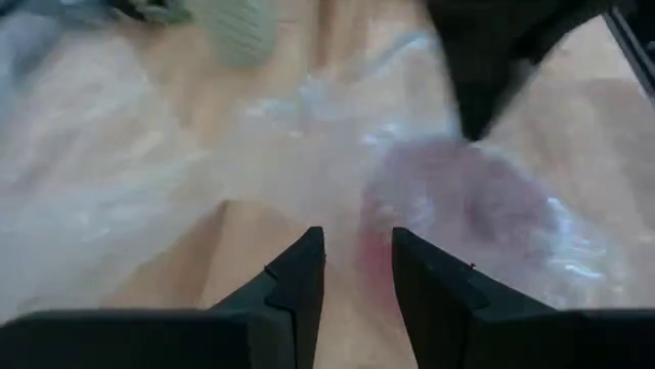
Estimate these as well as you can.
distance camera to the point at x=315, y=169 - 316 millimeters
range to the point at x=306, y=251 - 84 millimeters
measured depth of the point at x=558, y=180 - 279 millimeters
